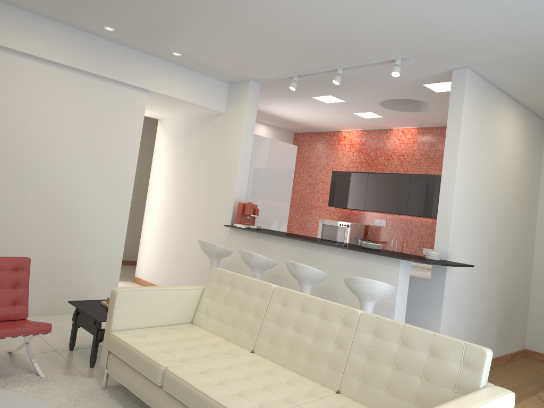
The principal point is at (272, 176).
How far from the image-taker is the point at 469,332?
5.08 m

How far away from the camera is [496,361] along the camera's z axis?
5.59 meters

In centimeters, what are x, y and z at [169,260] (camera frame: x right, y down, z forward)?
(-155, 128, 714)

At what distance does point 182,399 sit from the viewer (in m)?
2.69

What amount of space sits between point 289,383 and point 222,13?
3142 millimetres

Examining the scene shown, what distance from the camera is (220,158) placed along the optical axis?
6.59 metres

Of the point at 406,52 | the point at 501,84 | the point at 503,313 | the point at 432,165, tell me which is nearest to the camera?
the point at 406,52

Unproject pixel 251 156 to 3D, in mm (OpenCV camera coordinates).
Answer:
(-289, -272, 6648)

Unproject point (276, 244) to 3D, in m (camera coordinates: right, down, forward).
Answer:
(0.05, 0.80, 5.55)

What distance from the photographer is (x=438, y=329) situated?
4.64 m

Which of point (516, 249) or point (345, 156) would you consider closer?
point (516, 249)

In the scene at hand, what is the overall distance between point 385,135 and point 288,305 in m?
5.62

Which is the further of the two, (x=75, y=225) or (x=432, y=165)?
(x=432, y=165)

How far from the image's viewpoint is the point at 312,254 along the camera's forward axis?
513 cm

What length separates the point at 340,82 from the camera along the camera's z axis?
5937 mm

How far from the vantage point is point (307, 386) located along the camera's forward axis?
2857 millimetres

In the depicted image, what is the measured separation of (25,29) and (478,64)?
464cm

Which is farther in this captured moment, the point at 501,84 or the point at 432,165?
the point at 432,165

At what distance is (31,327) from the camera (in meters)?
3.46

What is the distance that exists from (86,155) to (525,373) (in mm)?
5682

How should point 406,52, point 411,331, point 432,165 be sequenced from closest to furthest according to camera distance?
point 411,331 < point 406,52 < point 432,165

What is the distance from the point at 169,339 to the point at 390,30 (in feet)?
10.4

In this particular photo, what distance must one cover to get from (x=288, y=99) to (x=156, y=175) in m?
2.53
